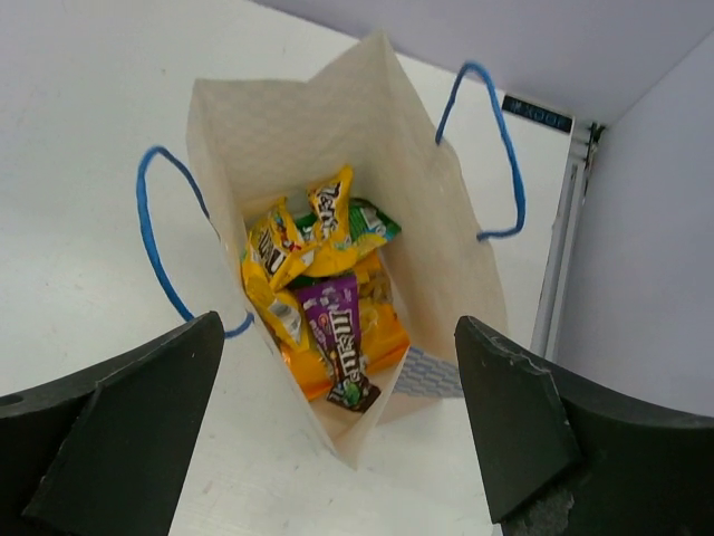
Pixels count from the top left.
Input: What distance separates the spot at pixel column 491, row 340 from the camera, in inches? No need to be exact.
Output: Approximately 5 in.
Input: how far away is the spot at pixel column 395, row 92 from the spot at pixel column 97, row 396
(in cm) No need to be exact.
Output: Approximately 31 cm.
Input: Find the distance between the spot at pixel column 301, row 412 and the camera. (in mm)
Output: Approximately 499 mm.
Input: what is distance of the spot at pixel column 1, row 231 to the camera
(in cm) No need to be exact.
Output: Approximately 53 cm.
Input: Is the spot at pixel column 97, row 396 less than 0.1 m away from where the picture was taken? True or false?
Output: True.
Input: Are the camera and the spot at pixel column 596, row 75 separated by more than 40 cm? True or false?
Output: True.
